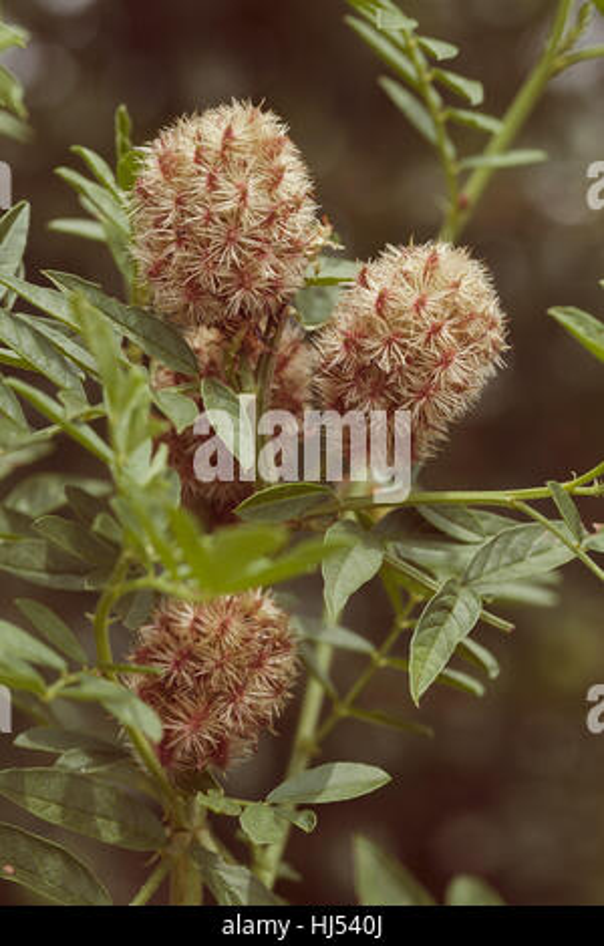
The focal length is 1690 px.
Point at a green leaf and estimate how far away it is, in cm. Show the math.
Position in the image: (135, 325)
Edges: (49, 272), (196, 367)
Apparent span = sqrt((196 - 49)**2 + (367 - 272)**2) = 175 px
Physical span ~ 2.5 cm
Distance from the camera = focal length * physical span / apparent span = 1690 * 2.5 / 175 = 24.1 cm
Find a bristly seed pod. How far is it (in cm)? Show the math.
Position in the image: (224, 216)
Edges: (212, 323), (234, 101)
Apparent span = sqrt((234 - 212)**2 + (323 - 101)**2) = 223 px
Physical span ~ 3.1 cm
Distance from the camera = focal length * physical span / apparent span = 1690 * 3.1 / 223 = 23.5 cm
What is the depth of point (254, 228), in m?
0.235
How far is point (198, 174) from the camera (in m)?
0.234
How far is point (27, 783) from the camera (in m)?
0.233
